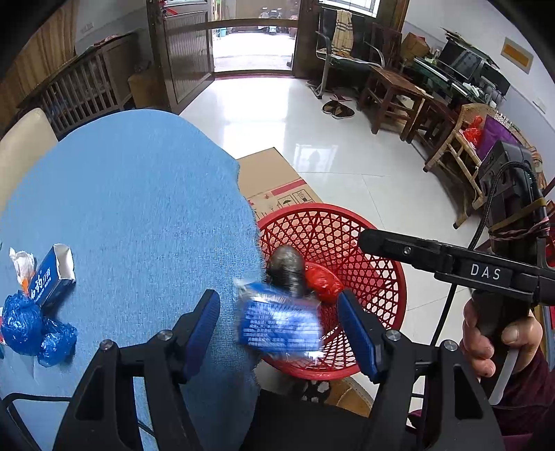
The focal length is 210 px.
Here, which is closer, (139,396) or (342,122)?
(139,396)

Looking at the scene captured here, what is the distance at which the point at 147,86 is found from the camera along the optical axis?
50.93 inches

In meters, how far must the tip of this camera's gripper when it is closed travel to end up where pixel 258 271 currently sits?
0.098

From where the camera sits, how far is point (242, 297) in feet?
0.629

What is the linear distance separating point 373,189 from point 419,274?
1.735 ft

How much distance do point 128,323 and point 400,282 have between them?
34.1 centimetres

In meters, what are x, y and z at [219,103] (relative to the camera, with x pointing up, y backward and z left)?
(1.122, -1.480, 0.486)

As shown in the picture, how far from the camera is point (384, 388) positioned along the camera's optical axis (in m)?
0.047

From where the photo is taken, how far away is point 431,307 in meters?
0.785

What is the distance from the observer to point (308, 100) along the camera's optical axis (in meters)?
1.587

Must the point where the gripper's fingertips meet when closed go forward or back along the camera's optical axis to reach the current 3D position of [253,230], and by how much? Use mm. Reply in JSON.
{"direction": "forward", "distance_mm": 117}

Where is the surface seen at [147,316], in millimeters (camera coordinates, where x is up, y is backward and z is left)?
(-79, -175, 131)

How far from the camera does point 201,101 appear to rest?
1503 mm

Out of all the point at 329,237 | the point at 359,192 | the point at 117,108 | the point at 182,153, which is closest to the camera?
the point at 182,153

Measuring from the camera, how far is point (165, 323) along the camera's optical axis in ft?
0.573

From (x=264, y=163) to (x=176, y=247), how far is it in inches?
14.74

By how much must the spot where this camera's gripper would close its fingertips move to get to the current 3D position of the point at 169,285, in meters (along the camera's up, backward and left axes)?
(-0.013, -0.063, 0.109)

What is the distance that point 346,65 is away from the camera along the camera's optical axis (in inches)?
48.47

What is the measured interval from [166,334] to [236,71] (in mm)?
2611

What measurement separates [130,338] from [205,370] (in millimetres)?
86

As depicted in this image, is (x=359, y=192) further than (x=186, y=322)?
Yes

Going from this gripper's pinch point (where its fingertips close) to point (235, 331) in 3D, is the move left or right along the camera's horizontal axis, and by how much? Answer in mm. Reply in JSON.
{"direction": "left", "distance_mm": 38}

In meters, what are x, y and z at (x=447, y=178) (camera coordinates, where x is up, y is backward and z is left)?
(0.477, -1.254, -1.355)

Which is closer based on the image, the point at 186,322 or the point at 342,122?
the point at 186,322

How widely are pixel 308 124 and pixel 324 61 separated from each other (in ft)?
3.534

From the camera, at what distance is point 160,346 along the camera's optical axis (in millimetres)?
64

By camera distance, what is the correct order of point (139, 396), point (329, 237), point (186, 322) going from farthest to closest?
1. point (329, 237)
2. point (139, 396)
3. point (186, 322)
